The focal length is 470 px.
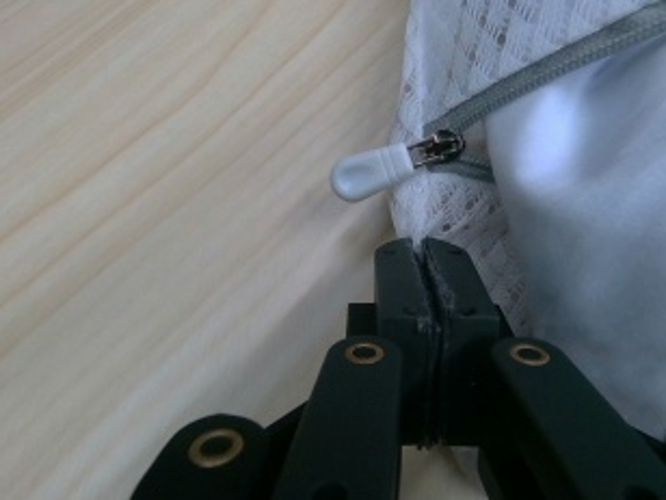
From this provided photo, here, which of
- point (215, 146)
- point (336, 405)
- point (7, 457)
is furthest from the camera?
point (215, 146)

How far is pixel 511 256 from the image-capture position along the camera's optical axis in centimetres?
9.8

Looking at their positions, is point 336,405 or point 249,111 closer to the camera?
point 336,405

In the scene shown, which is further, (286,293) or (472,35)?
(286,293)

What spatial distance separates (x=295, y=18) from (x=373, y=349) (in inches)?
4.79

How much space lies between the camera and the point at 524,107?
3.42 inches

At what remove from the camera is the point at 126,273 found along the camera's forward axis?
12.5cm

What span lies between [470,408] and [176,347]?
0.074 metres

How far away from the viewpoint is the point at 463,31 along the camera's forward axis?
0.093m

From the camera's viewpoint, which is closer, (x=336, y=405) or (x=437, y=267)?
(x=336, y=405)

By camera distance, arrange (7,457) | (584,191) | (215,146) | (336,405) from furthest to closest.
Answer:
1. (215,146)
2. (7,457)
3. (584,191)
4. (336,405)

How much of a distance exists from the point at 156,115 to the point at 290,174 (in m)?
0.044

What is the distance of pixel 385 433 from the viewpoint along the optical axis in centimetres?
5.4

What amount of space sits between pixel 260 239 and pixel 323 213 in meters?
0.018

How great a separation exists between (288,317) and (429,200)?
4.6cm

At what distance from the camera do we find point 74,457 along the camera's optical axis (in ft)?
0.363

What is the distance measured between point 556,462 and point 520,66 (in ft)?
0.231

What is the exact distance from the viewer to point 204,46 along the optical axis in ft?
0.489

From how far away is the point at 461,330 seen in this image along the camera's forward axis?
0.073 meters

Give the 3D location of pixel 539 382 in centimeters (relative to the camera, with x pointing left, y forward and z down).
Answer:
(-2.8, 6.1, 1.8)

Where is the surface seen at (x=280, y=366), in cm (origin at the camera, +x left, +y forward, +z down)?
(1.2, 11.4, 2.8)

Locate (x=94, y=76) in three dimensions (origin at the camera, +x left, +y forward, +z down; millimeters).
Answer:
(71, 148, -52)

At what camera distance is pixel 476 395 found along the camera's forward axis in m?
0.075
